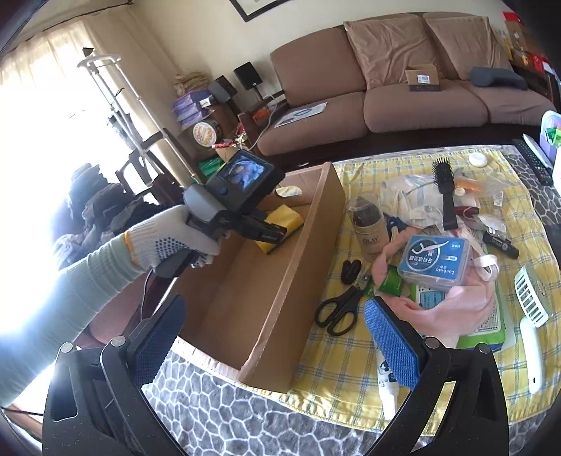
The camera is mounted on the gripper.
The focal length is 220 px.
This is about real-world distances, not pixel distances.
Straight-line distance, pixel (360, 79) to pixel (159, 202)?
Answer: Approximately 1428 mm
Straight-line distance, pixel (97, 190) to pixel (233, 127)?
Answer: Approximately 1263 mm
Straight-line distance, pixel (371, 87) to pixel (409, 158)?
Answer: Approximately 963 mm
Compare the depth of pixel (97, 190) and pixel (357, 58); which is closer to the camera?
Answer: Pixel (97, 190)
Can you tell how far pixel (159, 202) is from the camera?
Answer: Approximately 990 mm
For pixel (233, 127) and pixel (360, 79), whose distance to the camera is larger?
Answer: Pixel (233, 127)
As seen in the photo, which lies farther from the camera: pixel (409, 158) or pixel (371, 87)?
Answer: Pixel (371, 87)
